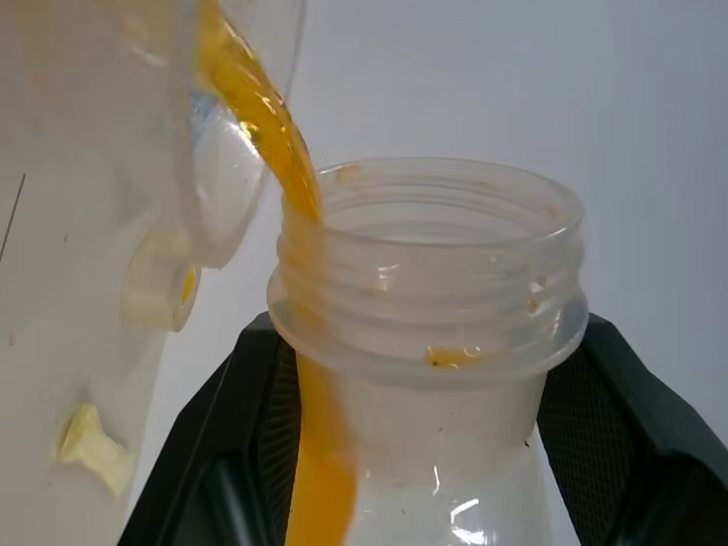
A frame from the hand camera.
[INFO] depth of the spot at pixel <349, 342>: 0.072m
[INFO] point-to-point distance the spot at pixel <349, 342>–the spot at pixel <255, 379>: 0.016m
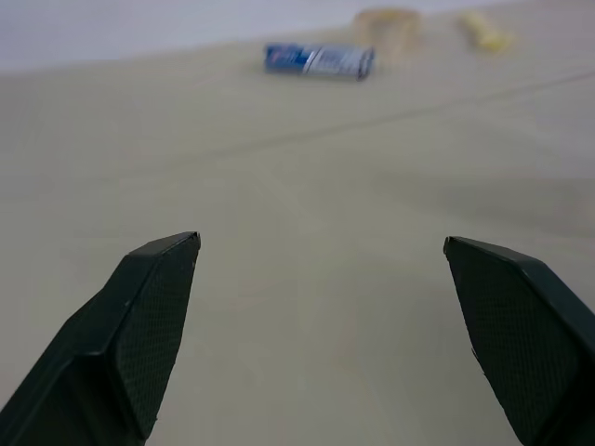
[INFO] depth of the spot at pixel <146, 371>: 0.067m
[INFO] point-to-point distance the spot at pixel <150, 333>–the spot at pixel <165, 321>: 0.006m
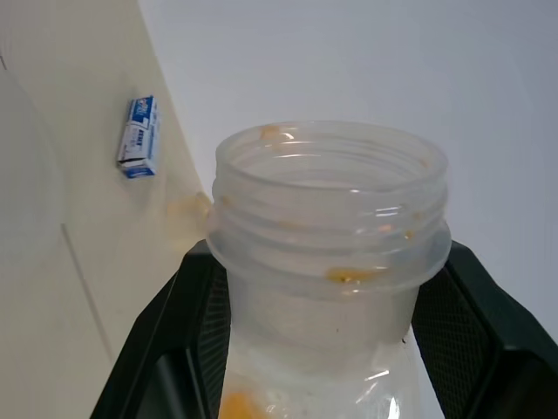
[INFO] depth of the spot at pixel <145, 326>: 0.063m
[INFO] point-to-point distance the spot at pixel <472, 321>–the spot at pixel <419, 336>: 0.022m
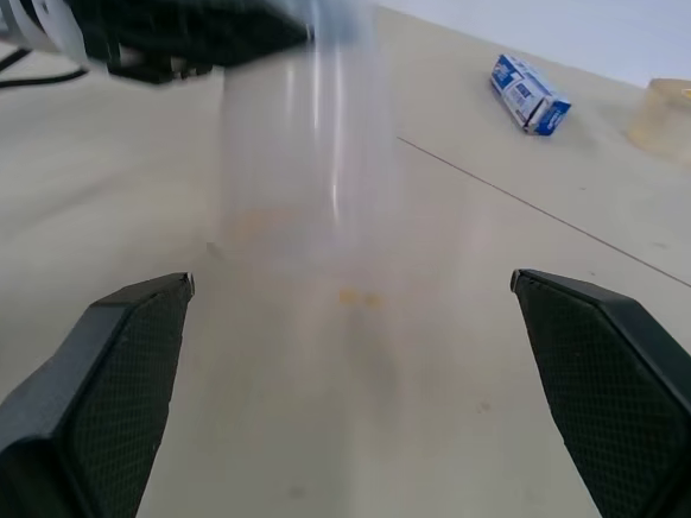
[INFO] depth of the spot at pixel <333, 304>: 0.247m
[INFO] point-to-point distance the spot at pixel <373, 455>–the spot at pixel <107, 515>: 0.134m
